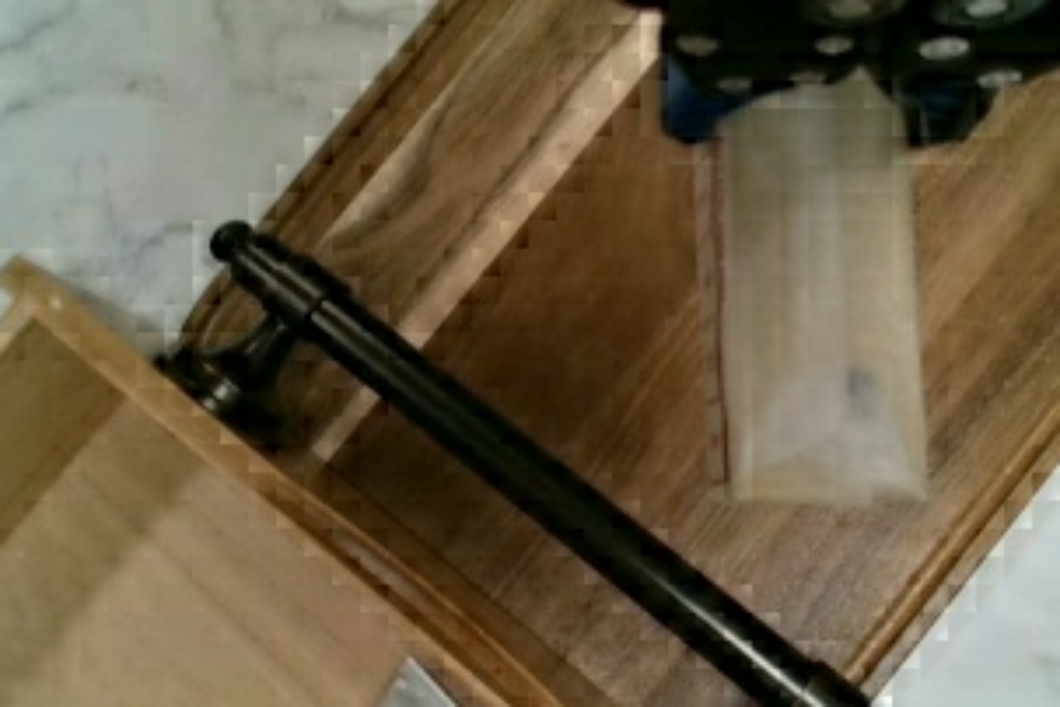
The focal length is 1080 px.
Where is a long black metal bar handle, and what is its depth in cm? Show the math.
Location: (799, 687)
Edge pixels: (558, 533), (592, 489)
Size in the image = √((592 − 558)² + (533 − 489)²) = 56 px
True size ≈ 1.9 cm
Distance from the camera = focal length × true size / size in the image = 1080 × 1.9 / 56 = 36.6 cm
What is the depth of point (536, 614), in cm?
42.7
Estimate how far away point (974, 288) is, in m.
0.424
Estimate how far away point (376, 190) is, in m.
0.458
